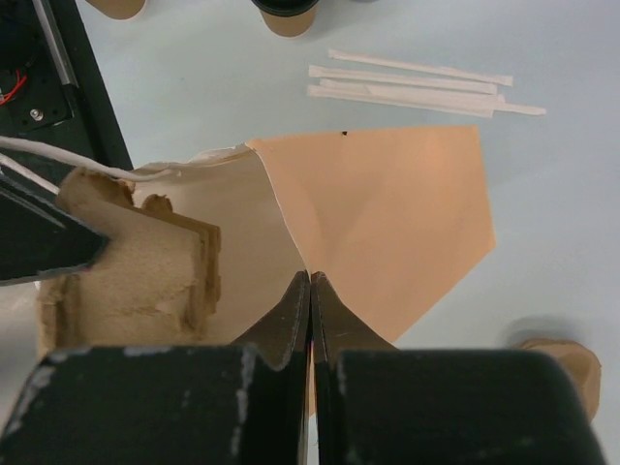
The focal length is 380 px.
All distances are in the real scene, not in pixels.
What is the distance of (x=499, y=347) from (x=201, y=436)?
1.797 feet

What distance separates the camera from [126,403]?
0.03 metres

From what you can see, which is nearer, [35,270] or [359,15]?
[35,270]

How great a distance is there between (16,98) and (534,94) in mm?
662

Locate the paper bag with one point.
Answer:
[388, 213]

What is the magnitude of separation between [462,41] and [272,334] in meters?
0.52

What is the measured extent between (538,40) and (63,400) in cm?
61.0

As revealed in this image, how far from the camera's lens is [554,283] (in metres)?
0.49

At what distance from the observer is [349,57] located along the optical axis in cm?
48.2

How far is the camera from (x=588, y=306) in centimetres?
49.5

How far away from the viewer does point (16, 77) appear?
47.0cm

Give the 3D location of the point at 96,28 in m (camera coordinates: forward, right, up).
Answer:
(0.479, -0.279, 0.264)

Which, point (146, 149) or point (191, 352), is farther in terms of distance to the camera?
point (146, 149)

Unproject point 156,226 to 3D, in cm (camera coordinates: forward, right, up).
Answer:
(14.2, -5.9, 0.3)

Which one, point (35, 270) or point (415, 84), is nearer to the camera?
point (35, 270)

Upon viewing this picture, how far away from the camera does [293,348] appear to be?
0.250ft

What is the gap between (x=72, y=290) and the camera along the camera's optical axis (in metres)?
0.13

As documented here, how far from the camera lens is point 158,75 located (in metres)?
0.48
